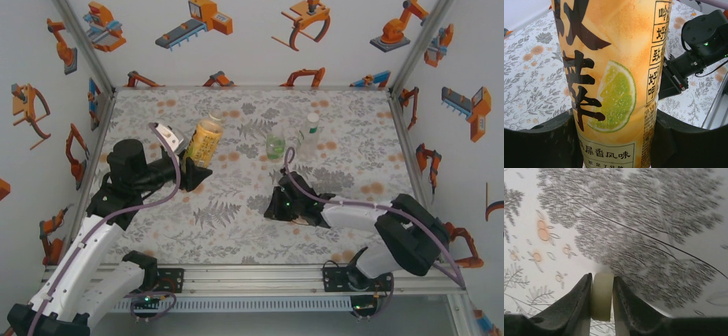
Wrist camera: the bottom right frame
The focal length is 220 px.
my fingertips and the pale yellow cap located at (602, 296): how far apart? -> 0.02 m.
